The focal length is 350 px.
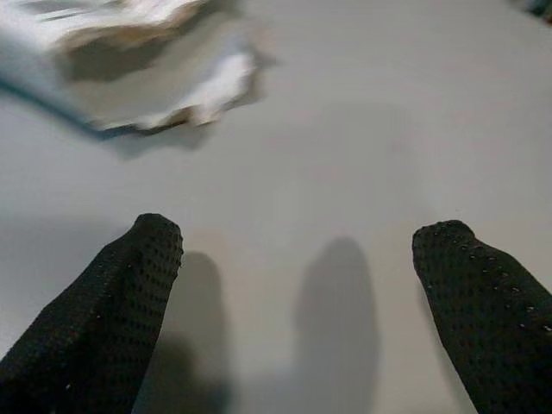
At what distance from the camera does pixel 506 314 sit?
6.3 cm

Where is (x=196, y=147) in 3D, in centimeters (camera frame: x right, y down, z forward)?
(-3.4, -2.3, 14.7)

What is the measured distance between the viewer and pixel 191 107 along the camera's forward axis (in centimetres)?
15.0

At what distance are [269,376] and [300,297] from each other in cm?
2.6

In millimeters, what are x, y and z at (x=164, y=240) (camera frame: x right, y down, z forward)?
(-28, 9, 85)

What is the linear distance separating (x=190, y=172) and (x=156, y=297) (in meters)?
0.068

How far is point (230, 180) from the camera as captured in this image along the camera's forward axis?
0.455 feet

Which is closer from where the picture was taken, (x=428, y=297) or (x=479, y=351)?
(x=479, y=351)

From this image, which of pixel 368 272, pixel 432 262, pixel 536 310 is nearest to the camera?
pixel 536 310

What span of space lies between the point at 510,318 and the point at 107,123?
0.132 meters

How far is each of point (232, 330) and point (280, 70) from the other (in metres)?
0.147

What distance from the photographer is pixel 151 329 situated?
0.256 ft

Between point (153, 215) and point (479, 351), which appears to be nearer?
point (479, 351)

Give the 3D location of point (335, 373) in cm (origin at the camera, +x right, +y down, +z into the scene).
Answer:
(1.7, 5.0, 10.1)

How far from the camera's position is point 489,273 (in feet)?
0.230

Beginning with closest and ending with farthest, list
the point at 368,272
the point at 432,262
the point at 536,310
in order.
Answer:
1. the point at 536,310
2. the point at 432,262
3. the point at 368,272

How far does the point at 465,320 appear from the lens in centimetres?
7.4

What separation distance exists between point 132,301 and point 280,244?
0.063 m

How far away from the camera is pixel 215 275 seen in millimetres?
112

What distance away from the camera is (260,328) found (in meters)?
0.105

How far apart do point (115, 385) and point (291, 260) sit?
69mm

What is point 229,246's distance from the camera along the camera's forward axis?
119 mm

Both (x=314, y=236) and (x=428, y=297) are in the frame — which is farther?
(x=314, y=236)
